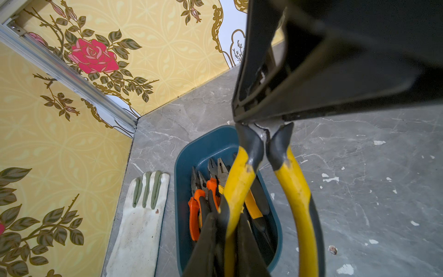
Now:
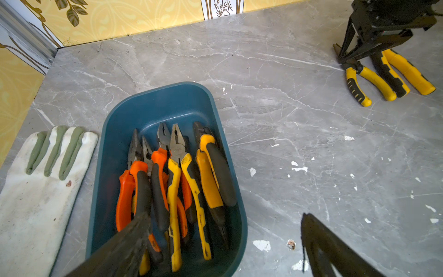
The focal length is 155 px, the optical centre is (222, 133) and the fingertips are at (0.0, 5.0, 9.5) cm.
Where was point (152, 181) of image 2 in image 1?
[209, 203]
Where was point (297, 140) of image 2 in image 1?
[324, 153]
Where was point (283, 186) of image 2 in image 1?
[317, 197]
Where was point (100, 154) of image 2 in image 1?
[175, 188]
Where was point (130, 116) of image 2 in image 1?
[188, 157]
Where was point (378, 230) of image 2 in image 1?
[429, 232]
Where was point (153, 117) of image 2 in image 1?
[203, 155]
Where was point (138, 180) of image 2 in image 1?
[200, 203]
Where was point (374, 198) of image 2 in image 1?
[419, 200]
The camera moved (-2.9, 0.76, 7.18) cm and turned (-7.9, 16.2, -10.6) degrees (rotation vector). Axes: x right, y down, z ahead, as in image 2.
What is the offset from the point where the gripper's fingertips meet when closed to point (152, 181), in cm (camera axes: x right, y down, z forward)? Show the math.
Same point in image 1: (209, 203)
Lens distortion: small
Corrected for the turn = (209, 203) rotated by (7.9, -16.2, 10.6) degrees = (153, 175)
Parallax in y = 175 − 181 = -6 px, too small to triangulate
Depth by eye ≈ 20.1 cm
Right of the camera ≈ -9.2 cm
Down from the camera ≈ 5.9 cm
Offset = (right, down, depth) − fingertips = (-9.2, 5.9, 20.1) − (0.0, 5.0, 9.5) = (-9.2, 0.9, 10.6) cm
Between the fingers? no
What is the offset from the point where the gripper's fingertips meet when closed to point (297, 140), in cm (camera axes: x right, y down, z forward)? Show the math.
Same point in image 1: (324, 153)
Lens distortion: small
Corrected for the turn = (324, 153) rotated by (7.9, -16.2, 10.6) degrees = (266, 143)
Parallax in x = 266 − 297 = -31 px
Pixels from centre = 266 − 222 = 44 px
Depth = (focal length × move right − pixels from centre × move ahead) ÷ parallax = (155 × (-2.9) − 44 × 7.18) ÷ (-31) = (-449.5 − 315.92) ÷ (-31) = -765.42 ÷ (-31) = 24.7 cm
Right of the camera ≈ 11.8 cm
Down from the camera ≈ 1.1 cm
Offset = (right, down, depth) − fingertips = (11.8, 1.1, 24.7) − (0.0, 5.0, 9.5) = (11.8, -3.9, 15.2) cm
Between the fingers? no
